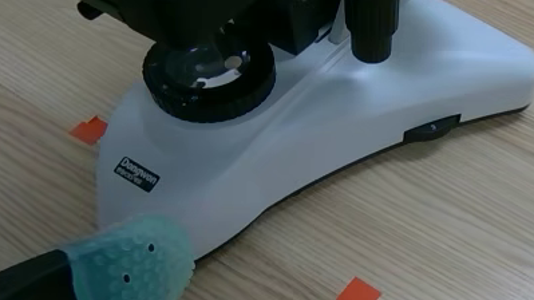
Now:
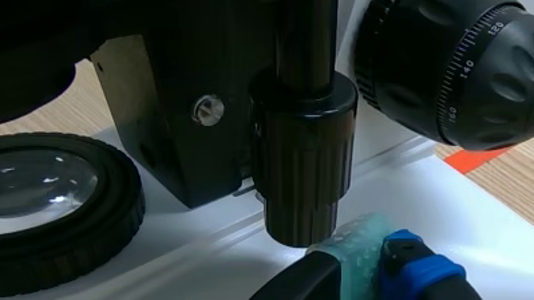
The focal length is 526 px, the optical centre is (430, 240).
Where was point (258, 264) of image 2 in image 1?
[345, 80]
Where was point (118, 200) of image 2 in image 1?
[261, 56]
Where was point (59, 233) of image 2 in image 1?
[245, 80]
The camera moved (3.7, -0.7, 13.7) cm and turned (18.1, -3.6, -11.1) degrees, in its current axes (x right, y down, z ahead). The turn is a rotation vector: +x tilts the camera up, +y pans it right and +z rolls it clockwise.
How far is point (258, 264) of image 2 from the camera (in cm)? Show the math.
Match in image 1: (345, 80)
Lens distortion: small
Corrected for the turn = (345, 80) rotated by (-18.1, 3.6, 11.1) degrees = (397, 241)
Parallax in x = 397 - 258 = 139 px
Pixels from centre = 397 - 430 = -33 px
Depth = (focal length · move right - pixels from centre · move ahead) / parallax = (526 · 3.7 - (-33) · 13.7) / 139 = (1946.2 - (-452.1)) / 139 = 2398.3 / 139 = 17.3 cm
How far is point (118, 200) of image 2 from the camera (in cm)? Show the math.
Match in image 1: (261, 56)
Lens distortion: small
Corrected for the turn = (261, 56) rotated by (-18.1, 3.6, 11.1) degrees = (326, 206)
Parallax in x = 326 - 118 = 208 px
Pixels from centre = 326 - 430 = -104 px
Depth = (focal length · move right - pixels from centre · move ahead) / parallax = (526 · 3.7 - (-104) · 13.7) / 208 = (1946.2 - (-1424.8)) / 208 = 3371 / 208 = 16.2 cm
